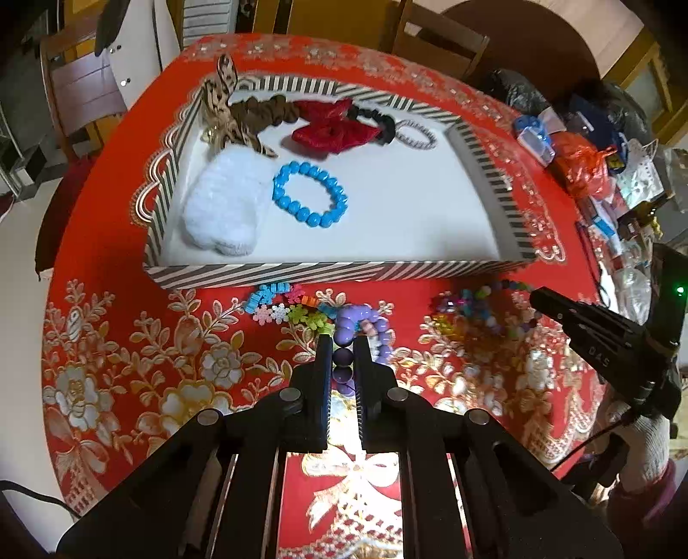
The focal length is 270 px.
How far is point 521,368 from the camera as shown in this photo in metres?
0.207

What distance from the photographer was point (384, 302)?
0.629 ft

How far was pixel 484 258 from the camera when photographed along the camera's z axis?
23.9 centimetres

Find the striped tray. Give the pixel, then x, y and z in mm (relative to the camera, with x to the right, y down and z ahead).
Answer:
(327, 273), at (-8, -5, 163)

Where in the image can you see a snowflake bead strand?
[283, 311]

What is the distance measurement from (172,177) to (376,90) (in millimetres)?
241

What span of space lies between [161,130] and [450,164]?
33.6cm

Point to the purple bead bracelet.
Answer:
(359, 323)

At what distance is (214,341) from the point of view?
149 millimetres

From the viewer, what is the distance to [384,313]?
18.9cm

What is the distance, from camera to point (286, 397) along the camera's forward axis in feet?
0.247

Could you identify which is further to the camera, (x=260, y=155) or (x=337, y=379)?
(x=260, y=155)

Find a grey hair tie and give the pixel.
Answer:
(415, 136)

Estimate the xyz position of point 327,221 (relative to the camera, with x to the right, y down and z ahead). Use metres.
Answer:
(-0.010, -0.045, 0.196)

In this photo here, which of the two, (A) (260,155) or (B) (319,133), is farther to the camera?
(B) (319,133)

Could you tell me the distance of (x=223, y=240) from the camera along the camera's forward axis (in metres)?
0.143

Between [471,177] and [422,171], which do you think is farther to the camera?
[471,177]

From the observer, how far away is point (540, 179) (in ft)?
1.303

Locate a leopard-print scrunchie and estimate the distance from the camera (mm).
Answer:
(222, 108), 192 mm

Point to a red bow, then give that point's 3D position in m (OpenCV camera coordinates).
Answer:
(331, 127), at (-0.009, -0.146, 0.222)

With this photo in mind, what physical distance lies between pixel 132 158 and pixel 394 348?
294 mm

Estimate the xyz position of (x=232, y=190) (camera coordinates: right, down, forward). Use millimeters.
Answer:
(-67, -56, 147)

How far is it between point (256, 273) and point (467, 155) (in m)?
0.302
